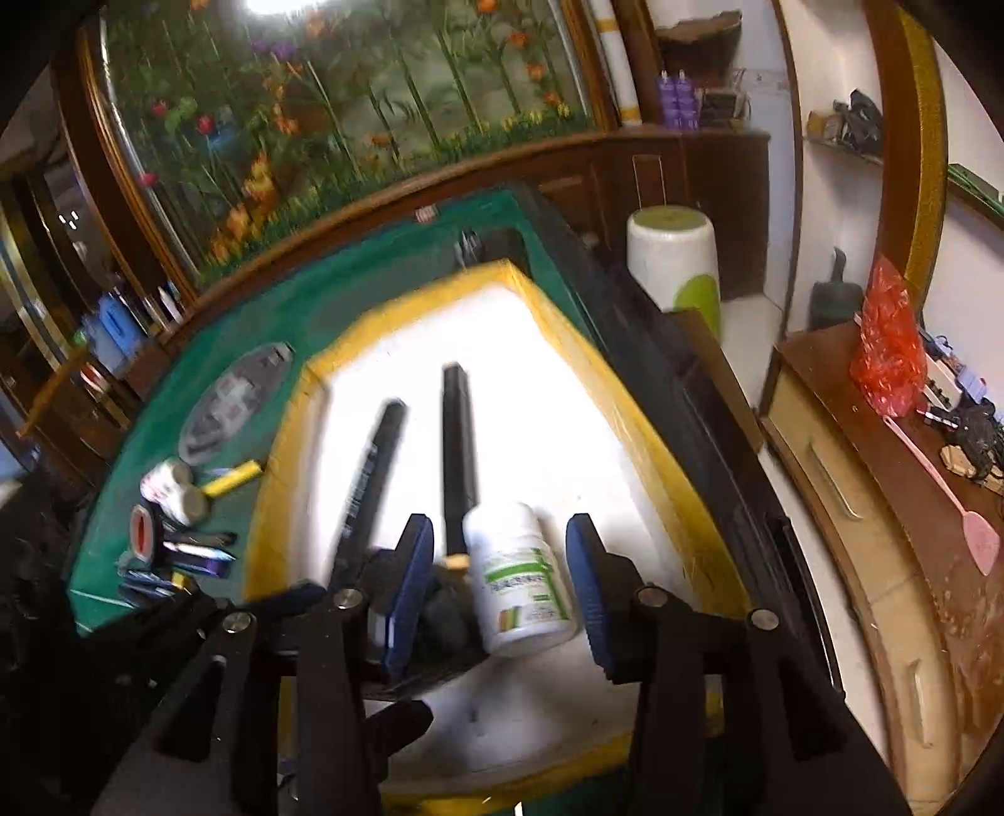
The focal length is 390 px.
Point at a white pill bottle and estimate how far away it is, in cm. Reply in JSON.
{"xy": [521, 599], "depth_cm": 12.0}
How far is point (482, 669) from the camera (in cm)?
13.3
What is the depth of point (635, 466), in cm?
15.6
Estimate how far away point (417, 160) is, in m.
1.095
